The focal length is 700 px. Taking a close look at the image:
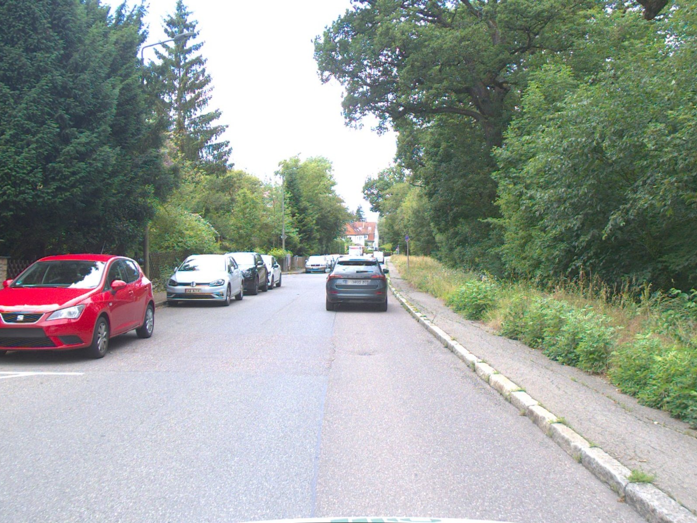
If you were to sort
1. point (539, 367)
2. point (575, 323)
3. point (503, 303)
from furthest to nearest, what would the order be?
point (503, 303) → point (575, 323) → point (539, 367)

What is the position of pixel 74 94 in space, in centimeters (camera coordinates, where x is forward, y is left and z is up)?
(1373, 536, 311)

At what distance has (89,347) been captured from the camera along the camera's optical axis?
32.5 feet

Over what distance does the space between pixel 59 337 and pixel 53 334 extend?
0.32 feet

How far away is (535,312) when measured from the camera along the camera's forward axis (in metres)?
11.6

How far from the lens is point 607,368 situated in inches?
349

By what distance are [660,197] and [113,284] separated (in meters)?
9.17

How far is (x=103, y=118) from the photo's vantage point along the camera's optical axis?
14.5 meters

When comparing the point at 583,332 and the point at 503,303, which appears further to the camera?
the point at 503,303

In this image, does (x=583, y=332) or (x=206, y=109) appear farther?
(x=206, y=109)

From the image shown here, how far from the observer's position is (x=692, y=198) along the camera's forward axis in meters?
11.4

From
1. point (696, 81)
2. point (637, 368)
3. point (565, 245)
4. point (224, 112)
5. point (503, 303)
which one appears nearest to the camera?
point (637, 368)

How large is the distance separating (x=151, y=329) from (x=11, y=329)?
3.41m

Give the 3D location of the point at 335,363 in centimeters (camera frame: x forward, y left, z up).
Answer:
(991, 18, -137)

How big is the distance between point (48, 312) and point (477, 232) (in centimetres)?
2667

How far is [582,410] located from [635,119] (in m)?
9.43

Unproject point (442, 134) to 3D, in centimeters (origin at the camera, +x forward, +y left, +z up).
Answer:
(4273, -570, 733)

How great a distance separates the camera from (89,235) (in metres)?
18.6

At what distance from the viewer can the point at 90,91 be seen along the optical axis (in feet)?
46.1

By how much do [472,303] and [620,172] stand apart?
15.3 feet

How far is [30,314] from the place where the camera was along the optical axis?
935 centimetres

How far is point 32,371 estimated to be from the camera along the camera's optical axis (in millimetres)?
8812

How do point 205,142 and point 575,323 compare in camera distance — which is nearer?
point 575,323
